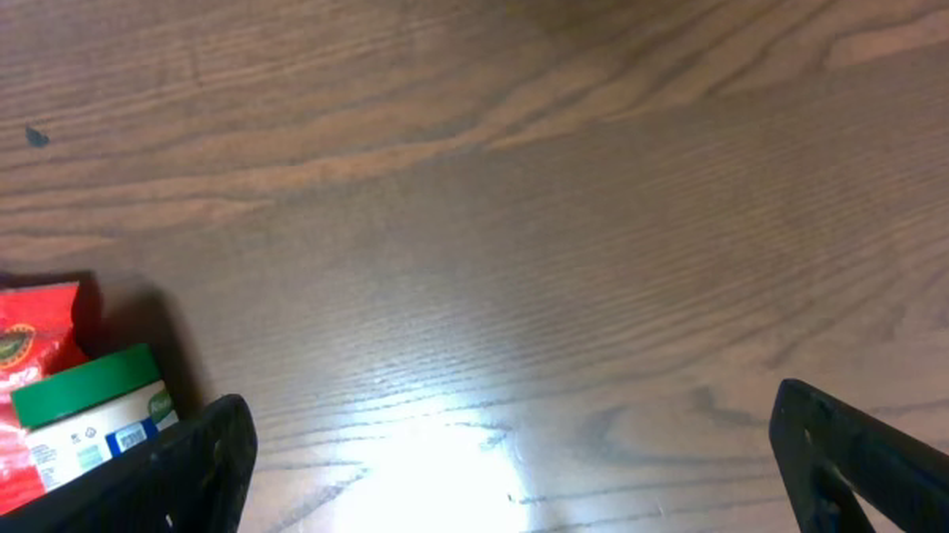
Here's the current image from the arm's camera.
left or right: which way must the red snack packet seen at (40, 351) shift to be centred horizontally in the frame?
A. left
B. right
B

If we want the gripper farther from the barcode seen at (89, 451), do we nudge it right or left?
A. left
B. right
B

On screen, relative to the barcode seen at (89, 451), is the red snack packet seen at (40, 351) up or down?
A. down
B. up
B

